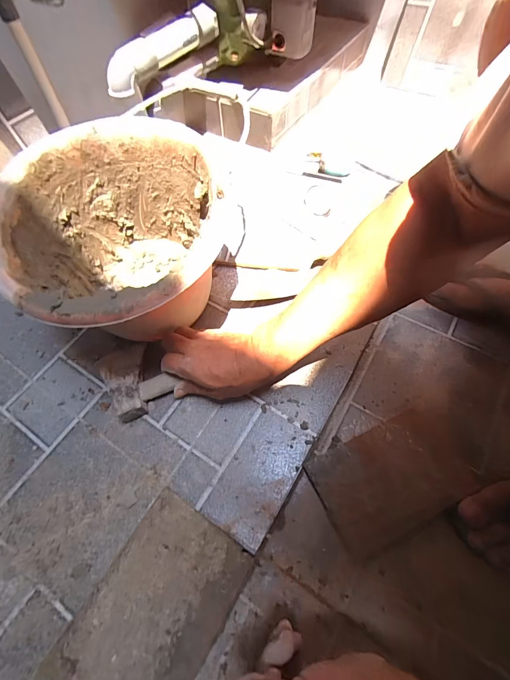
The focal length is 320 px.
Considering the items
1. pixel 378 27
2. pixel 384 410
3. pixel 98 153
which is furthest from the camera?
pixel 378 27

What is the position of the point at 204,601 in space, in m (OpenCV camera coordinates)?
(-0.055, 0.280, 0.345)

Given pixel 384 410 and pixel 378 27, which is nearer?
pixel 384 410

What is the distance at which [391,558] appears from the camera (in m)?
0.41

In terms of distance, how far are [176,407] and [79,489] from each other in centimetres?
15.0

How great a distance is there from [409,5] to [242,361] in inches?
38.82

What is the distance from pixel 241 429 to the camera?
0.42 m

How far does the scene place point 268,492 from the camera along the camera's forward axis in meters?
0.39

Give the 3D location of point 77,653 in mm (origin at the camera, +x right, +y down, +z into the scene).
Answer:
(-183, 320, 323)

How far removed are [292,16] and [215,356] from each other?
2.225ft

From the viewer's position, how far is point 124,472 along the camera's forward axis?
397 mm

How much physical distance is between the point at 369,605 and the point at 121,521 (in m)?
0.32

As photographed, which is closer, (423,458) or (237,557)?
(237,557)

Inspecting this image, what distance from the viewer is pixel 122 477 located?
39.4 cm

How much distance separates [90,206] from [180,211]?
0.13 meters

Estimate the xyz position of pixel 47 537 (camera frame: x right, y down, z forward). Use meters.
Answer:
(-0.242, 0.228, 0.363)

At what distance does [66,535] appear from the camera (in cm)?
36.4

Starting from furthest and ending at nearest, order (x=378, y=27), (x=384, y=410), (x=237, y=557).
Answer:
(x=378, y=27) → (x=384, y=410) → (x=237, y=557)

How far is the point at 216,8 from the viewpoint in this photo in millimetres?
590

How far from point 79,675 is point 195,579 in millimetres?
136

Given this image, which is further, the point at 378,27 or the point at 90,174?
the point at 378,27

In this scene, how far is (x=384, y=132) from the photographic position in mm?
911

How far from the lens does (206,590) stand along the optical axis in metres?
0.35
